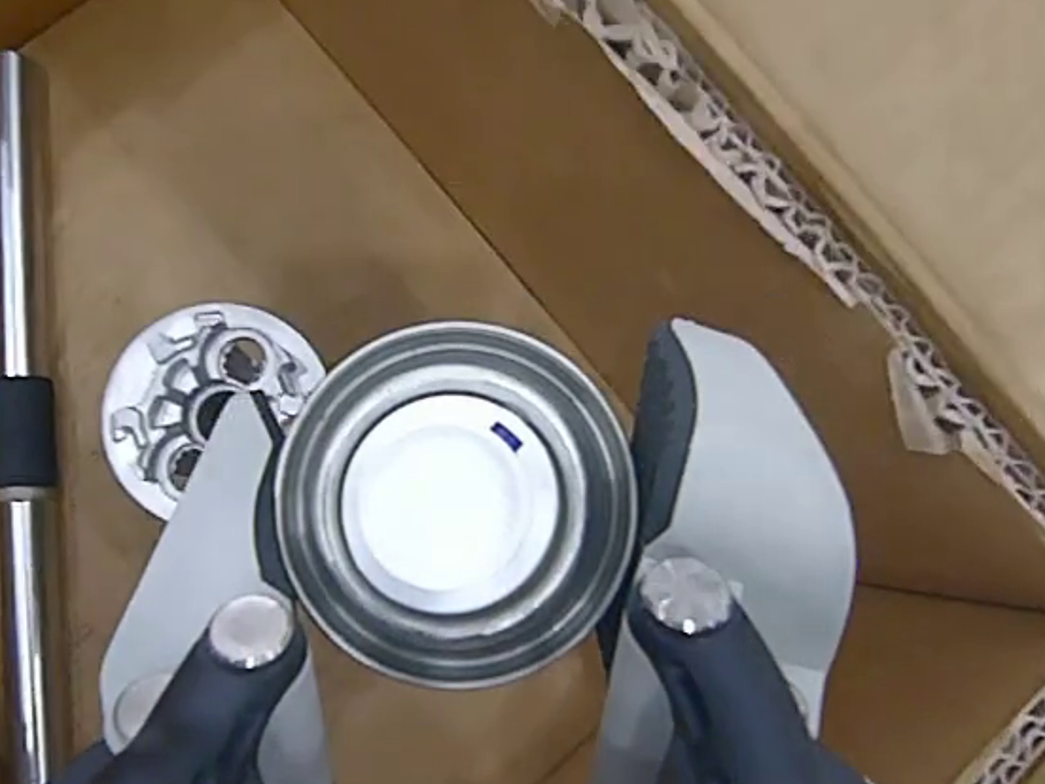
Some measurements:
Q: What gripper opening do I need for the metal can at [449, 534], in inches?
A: 1.6 in
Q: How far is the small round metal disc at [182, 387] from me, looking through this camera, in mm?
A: 234 mm
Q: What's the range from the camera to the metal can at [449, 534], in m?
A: 0.105 m
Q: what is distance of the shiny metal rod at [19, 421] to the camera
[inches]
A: 10.4 in
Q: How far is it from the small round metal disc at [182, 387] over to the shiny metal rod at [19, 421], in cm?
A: 6.5 cm
